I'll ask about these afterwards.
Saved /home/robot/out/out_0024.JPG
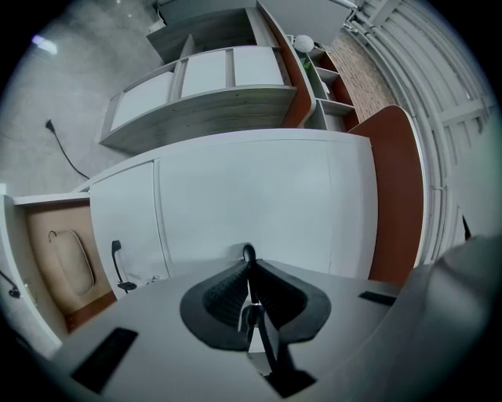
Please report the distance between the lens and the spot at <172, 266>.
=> about 11.0 cm
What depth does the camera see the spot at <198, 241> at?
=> about 10.8 cm
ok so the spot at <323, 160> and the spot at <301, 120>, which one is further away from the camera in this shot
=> the spot at <301, 120>
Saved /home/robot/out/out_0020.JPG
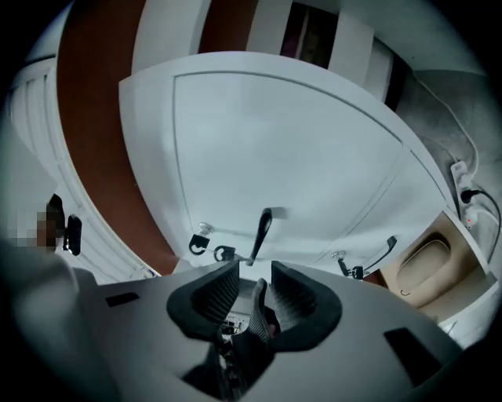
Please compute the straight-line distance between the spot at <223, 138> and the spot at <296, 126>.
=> about 4.9 cm
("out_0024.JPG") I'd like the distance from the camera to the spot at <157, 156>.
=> about 10.6 cm
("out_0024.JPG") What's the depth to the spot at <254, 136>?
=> about 10.4 cm
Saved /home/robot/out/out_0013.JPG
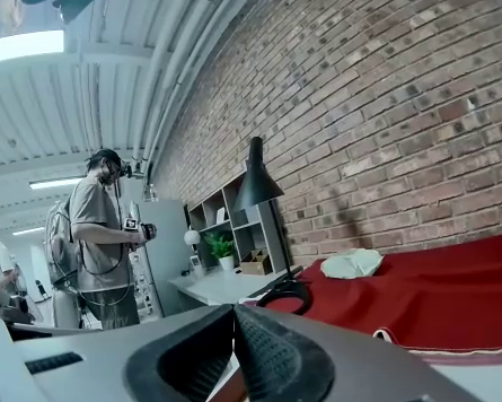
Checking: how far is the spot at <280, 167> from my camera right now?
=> about 89.9 cm
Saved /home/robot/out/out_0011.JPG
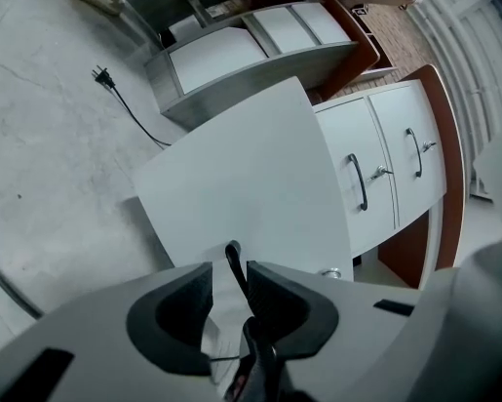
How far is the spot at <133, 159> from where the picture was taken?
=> about 20.7 cm
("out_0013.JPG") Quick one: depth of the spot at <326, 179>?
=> about 71.9 cm
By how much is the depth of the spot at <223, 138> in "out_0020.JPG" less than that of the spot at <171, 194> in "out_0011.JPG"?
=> 4.4 cm
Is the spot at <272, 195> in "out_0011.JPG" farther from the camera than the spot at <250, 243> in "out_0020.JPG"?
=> no
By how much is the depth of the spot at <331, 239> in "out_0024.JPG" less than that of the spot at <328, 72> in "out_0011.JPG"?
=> 38.7 cm
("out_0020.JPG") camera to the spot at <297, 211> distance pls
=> about 10.3 cm
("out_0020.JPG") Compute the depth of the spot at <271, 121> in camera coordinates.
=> about 6.4 cm
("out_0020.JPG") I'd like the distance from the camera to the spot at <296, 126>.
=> about 6.3 cm
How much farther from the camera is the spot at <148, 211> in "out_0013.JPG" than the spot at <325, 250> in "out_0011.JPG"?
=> 146.4 cm
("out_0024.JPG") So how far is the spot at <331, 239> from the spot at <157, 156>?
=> about 20.6 cm
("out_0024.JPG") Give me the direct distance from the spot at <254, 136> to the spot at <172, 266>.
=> about 16.4 cm
